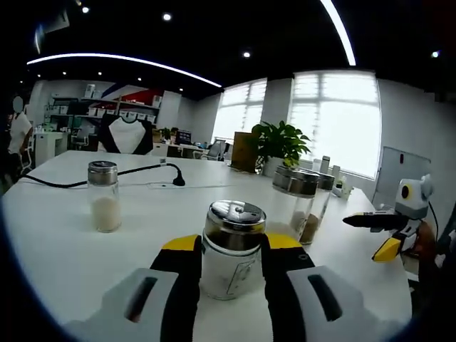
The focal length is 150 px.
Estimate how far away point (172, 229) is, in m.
0.199
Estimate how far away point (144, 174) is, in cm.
43.7
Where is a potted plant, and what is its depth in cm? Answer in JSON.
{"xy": [281, 142], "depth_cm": 85.8}
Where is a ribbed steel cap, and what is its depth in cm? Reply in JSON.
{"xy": [235, 226], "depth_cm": 8.5}
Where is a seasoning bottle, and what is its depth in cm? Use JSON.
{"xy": [295, 184], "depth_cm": 14.2}
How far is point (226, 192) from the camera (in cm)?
44.6
